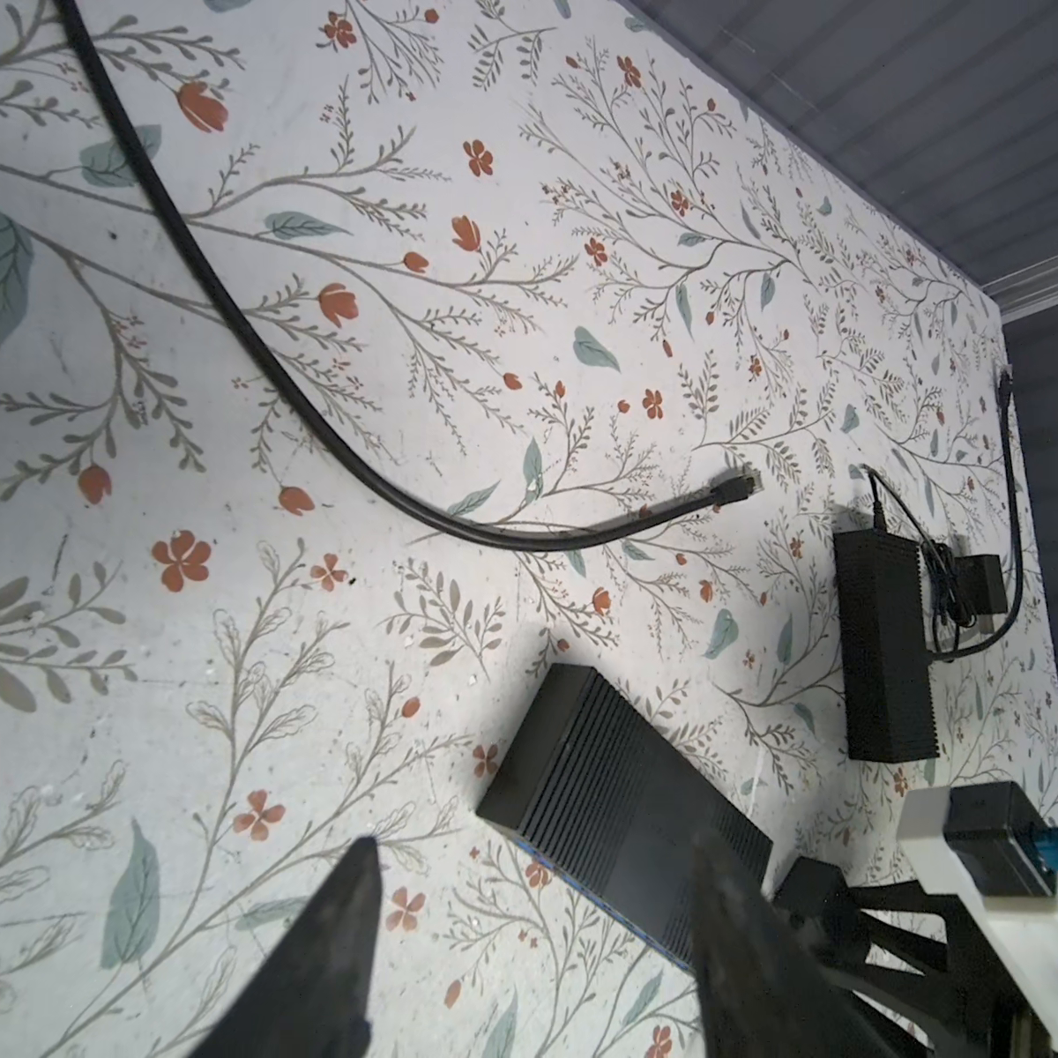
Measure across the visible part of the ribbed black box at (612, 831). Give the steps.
Real span ≈ 6.8 cm
Edges: (573, 884), (674, 748)
Span in the image = sqrt((674 - 573)^2 + (884 - 748)^2) = 169 px
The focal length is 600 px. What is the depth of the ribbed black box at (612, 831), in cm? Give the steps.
Distance = focal length * real span / span in the image = 600 * 6.8 / 169 = 24.1 cm
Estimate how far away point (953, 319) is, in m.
0.611
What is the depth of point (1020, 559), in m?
0.598
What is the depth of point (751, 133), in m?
0.429
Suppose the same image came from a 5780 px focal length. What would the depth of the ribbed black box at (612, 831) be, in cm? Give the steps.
Distance = focal length * real span / span in the image = 5780 * 6.8 / 169 = 232.6 cm
